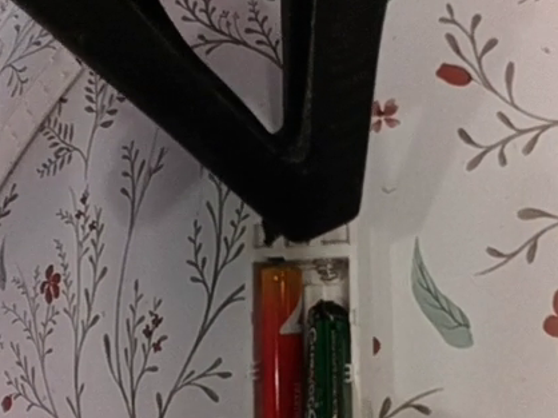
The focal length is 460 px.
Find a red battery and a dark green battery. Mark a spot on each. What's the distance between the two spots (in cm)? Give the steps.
Red battery: pixel (279, 354), depth: about 10.6 cm
Dark green battery: pixel (326, 341), depth: about 10.2 cm
Offset across the image: about 1.2 cm
Depth offset = 10.6 - 10.2 = 0.4 cm
Distance = sqrt(offset across the image^2 + depth offset^2) = sqrt(1.2^2 + 0.4^2) = 1.3 cm
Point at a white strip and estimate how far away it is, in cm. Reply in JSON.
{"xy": [6, 147], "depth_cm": 18.5}
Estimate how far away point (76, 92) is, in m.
0.178
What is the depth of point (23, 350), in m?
0.159
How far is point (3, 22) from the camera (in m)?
0.219
